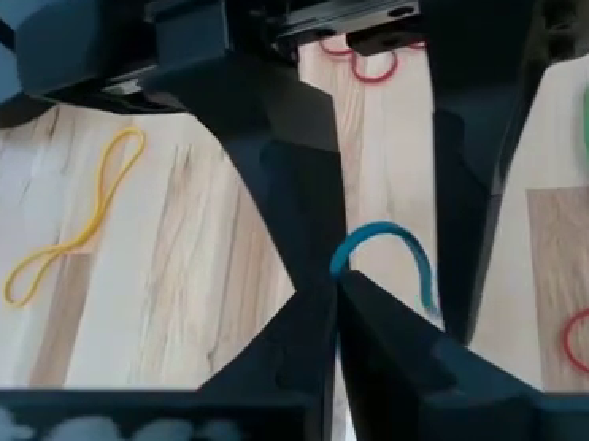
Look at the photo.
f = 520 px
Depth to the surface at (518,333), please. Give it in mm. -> 239 mm, roughly.
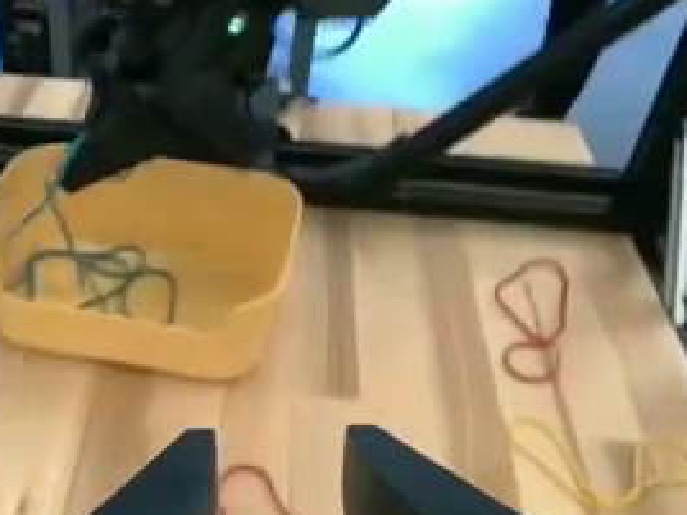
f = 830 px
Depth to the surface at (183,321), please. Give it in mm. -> 568 mm, roughly.
